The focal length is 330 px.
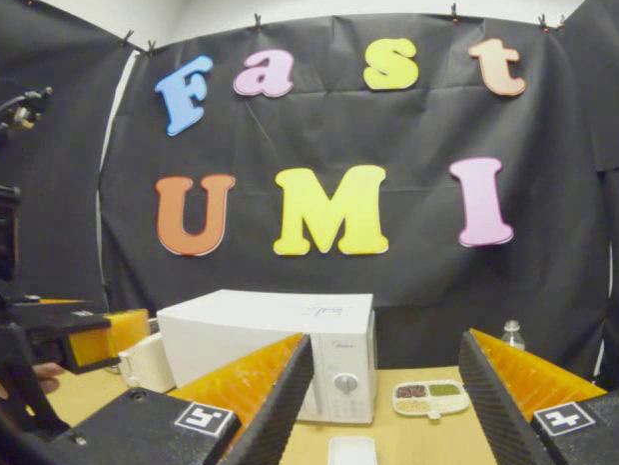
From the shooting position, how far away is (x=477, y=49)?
84.5 cm

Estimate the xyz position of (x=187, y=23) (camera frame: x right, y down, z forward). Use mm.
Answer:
(-988, -1610, 1676)

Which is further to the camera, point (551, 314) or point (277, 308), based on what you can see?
point (551, 314)

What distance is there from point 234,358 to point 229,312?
118 millimetres

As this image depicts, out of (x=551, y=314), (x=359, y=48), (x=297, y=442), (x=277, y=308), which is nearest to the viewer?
(x=297, y=442)

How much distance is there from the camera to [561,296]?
752 mm

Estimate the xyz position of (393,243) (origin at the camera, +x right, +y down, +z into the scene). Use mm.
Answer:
(242, 38, 896)

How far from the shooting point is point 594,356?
69.8cm

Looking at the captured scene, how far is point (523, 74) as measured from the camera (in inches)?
31.79

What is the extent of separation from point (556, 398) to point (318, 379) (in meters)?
0.502

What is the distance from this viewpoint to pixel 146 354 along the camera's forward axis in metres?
0.572

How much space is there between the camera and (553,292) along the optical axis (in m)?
0.763

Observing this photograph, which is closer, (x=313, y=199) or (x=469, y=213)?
(x=469, y=213)

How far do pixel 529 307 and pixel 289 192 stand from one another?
0.863 m

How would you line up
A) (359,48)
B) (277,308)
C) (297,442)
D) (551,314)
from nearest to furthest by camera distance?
(297,442) → (277,308) → (551,314) → (359,48)

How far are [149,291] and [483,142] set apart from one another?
1.280 metres

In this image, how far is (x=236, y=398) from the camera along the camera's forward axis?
0.318 feet

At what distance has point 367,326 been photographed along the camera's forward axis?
0.542 m

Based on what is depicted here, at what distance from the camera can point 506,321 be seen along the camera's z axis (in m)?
0.801

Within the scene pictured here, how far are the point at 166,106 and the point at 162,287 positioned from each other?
2.522ft

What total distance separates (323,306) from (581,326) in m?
0.866

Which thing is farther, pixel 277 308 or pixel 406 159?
pixel 406 159

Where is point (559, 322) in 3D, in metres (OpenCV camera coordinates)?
(0.771, 0.355, 0.749)
